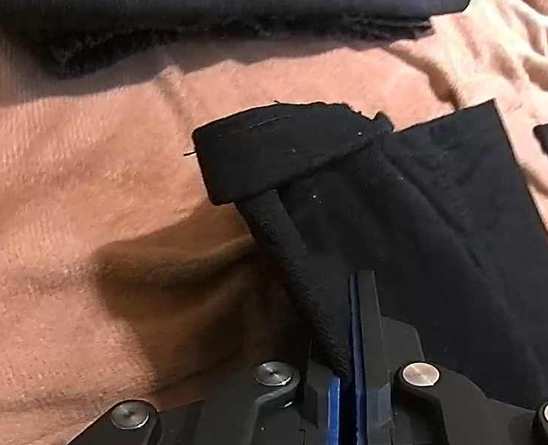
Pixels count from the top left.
Prompt: How far is the bed cover @ (39, 228) from me, looking through this camera?
Response: 12.4 centimetres.

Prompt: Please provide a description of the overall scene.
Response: A gripper with dark jaws, blue edges and metal screws reaches in from the bottom of the view towards a piece of black cloth with a folded end. The cloth lies on a soft, peach-coloured fabric. More dark material is visible along the top of the view, and shadows fall across the fabric on the left.

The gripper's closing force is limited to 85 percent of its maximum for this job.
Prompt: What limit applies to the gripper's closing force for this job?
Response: 85 percent of maximum

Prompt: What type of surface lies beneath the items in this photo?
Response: A soft, peach-coloured fabric

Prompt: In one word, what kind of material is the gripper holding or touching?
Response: Cloth

